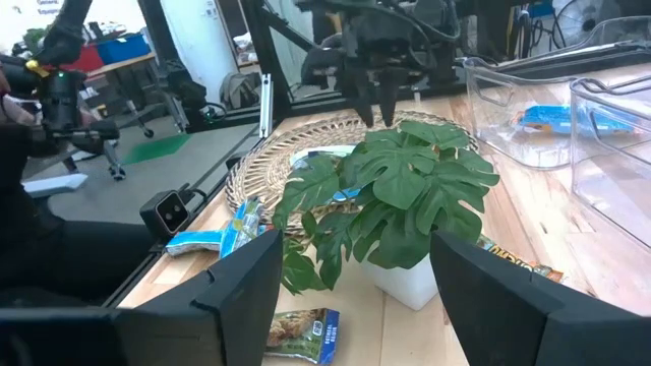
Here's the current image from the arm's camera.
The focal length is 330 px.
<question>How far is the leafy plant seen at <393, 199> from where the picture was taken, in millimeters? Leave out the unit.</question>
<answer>182</answer>
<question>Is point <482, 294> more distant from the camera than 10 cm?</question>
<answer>no</answer>
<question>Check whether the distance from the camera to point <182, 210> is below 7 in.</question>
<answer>no</answer>
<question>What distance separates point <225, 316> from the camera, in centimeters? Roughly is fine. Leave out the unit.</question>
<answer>6</answer>
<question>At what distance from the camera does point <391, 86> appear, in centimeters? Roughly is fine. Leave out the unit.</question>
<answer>46</answer>
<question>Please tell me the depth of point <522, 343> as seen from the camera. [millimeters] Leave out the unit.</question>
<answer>64</answer>
